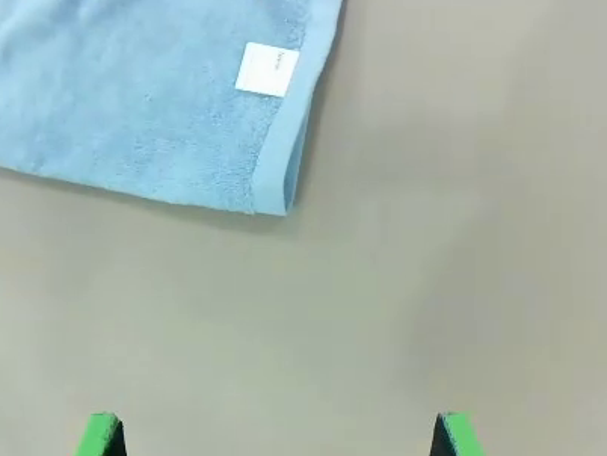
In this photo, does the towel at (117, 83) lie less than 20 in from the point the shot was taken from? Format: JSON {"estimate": true}
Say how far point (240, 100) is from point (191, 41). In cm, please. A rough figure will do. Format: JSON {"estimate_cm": 5}
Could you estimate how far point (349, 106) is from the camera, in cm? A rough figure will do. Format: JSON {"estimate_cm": 33}
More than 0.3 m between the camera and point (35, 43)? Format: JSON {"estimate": true}
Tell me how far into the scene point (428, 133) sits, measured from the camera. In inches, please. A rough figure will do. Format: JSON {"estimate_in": 13}
